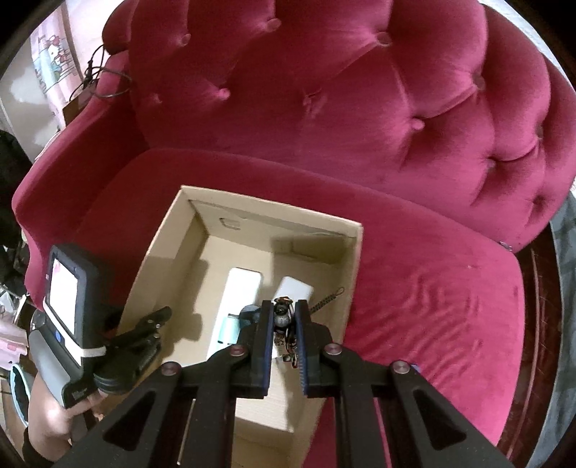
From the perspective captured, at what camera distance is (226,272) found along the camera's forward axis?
31.5 cm

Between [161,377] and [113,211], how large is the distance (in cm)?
47.8

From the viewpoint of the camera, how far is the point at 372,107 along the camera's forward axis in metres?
0.28

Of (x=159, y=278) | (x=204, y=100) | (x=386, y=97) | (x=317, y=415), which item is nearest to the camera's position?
(x=317, y=415)

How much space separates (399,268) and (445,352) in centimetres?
16.4

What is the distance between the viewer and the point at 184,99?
0.36 meters

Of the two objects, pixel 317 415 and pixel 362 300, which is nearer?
pixel 317 415

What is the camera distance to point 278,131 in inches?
14.50

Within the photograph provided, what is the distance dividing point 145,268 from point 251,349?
186 mm

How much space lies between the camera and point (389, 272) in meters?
0.31

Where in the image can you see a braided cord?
(328,301)

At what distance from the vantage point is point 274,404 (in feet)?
0.78

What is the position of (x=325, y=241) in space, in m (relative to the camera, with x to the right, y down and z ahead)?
(0.050, -0.009, 0.261)

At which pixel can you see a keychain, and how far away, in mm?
(283, 317), 113 mm

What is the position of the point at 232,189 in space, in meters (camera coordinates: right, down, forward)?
(-0.096, -0.109, 0.393)

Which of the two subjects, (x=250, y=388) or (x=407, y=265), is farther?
(x=407, y=265)

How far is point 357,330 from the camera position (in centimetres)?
27.9

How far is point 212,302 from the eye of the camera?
29.6 centimetres

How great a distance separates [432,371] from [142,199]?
2.014ft
